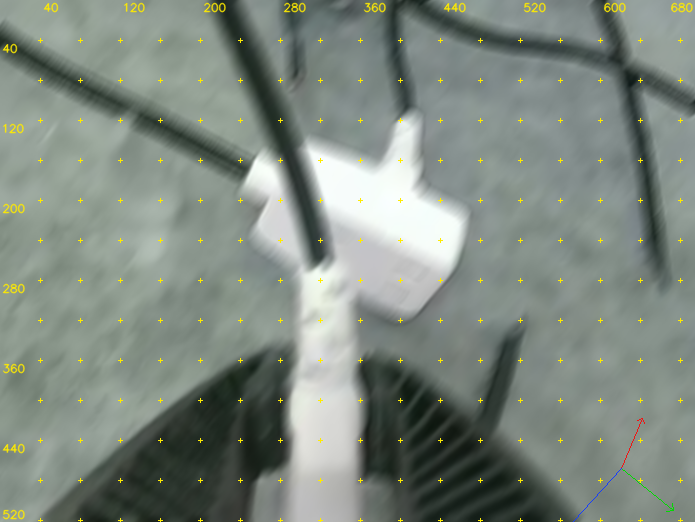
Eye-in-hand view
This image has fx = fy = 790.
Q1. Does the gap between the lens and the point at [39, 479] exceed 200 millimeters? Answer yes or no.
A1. No.

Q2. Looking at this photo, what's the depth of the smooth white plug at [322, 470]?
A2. About 118 millimeters.

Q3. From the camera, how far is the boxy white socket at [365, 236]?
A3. About 192 millimeters.

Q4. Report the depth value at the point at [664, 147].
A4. About 295 millimeters.

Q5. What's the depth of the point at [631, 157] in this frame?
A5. About 285 millimeters.

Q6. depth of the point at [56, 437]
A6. About 172 millimeters.

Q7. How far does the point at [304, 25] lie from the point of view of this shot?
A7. About 257 millimeters.

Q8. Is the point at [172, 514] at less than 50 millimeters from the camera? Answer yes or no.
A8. No.

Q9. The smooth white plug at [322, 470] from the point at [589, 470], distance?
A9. About 122 millimeters.

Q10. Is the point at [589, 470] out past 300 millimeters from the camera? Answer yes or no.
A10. No.

